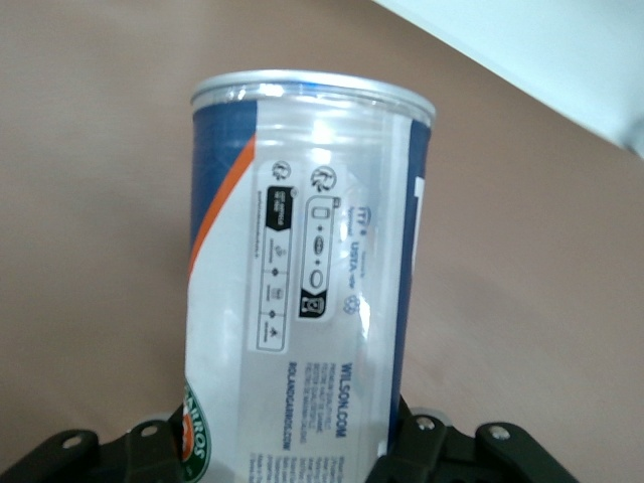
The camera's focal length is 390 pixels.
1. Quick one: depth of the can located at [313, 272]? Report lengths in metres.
~0.106 metres
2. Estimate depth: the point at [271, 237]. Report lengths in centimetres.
~10.4 centimetres
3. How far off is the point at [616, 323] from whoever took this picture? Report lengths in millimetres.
~272 millimetres
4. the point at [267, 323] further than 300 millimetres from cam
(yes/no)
no
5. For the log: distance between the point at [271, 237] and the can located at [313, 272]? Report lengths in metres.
~0.015 metres
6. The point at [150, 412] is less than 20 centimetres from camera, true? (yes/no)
no
